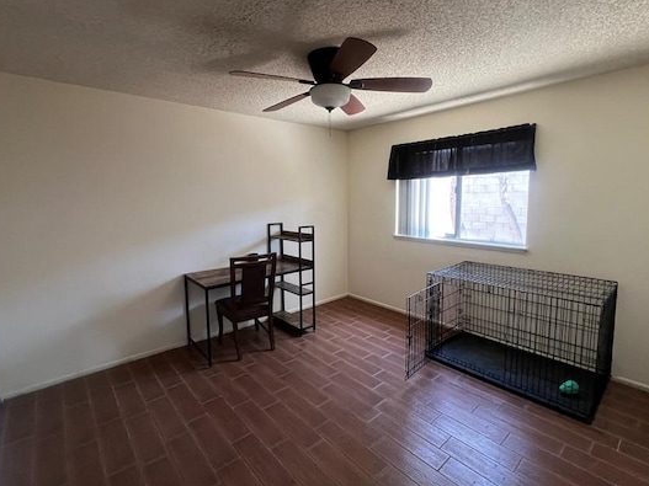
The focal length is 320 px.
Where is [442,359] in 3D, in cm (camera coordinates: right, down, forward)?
(109, 107, 302)

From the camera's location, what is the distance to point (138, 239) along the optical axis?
3034mm

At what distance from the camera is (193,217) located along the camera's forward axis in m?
3.35

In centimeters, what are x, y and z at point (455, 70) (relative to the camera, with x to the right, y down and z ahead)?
(101, -134, 245)

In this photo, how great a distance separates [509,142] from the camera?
3.03 meters

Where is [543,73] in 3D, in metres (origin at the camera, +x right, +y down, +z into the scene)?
(1.74, -1.35, 2.51)

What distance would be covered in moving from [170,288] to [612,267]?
395 centimetres

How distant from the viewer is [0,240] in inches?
95.3

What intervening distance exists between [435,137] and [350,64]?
82.1 inches

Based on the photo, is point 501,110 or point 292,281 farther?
point 292,281

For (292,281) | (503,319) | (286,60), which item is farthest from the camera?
(292,281)

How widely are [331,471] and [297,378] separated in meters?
0.97

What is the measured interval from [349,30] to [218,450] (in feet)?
8.64

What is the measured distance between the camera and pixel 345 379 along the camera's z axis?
2758 mm

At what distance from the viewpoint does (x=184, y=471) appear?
6.15 ft

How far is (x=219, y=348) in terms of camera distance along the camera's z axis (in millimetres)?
3347

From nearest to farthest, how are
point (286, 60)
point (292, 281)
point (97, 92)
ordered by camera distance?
point (286, 60)
point (97, 92)
point (292, 281)

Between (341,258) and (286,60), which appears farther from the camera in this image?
(341,258)

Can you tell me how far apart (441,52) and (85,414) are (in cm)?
358

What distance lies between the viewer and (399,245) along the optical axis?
13.7 ft

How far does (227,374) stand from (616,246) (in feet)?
11.1

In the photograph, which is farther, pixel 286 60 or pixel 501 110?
pixel 501 110

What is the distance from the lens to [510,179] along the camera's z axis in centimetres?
318
